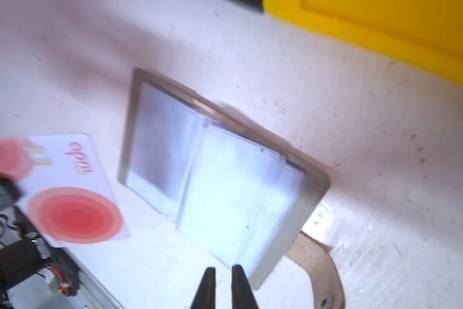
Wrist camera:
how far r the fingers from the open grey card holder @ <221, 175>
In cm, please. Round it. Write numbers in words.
Six centimetres
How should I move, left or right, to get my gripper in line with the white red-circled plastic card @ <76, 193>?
Left
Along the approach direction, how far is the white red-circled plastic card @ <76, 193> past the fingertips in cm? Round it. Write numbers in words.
Four centimetres
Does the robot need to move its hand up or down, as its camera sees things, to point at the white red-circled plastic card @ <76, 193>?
Up
